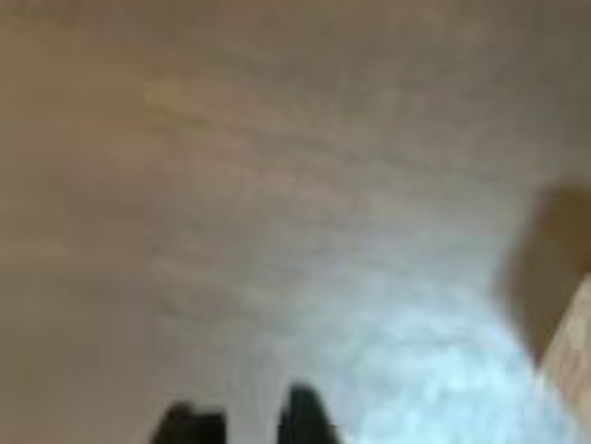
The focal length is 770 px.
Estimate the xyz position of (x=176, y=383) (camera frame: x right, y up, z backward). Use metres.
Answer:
(-0.030, -0.040, -0.191)

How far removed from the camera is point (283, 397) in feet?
0.652

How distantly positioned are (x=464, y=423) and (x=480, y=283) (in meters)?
0.043

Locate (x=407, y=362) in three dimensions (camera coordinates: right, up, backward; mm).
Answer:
(27, -35, -200)

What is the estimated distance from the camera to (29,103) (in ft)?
0.505

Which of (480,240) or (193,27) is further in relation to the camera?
(480,240)

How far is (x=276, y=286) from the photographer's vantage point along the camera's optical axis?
7.24 inches

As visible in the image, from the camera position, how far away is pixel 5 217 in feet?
0.537

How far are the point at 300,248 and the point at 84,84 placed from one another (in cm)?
6.2

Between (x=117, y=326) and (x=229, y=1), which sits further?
(x=117, y=326)

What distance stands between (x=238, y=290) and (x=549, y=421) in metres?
0.096

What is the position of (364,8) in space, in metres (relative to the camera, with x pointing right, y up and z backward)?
(0.014, 0.044, -0.158)

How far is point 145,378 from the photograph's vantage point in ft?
0.620

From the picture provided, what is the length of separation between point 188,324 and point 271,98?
0.058 metres

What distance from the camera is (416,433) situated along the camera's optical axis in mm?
212

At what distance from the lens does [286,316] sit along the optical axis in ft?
0.618

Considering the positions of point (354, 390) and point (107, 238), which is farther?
point (354, 390)

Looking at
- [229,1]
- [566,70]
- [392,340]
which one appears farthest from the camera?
[392,340]

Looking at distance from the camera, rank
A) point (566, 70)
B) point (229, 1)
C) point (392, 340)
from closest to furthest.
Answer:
point (229, 1) < point (566, 70) < point (392, 340)

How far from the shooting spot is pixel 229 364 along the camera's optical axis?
0.191 meters

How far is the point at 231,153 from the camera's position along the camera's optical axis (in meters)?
0.167

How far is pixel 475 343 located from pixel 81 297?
9.9 centimetres

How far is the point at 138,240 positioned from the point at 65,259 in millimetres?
17
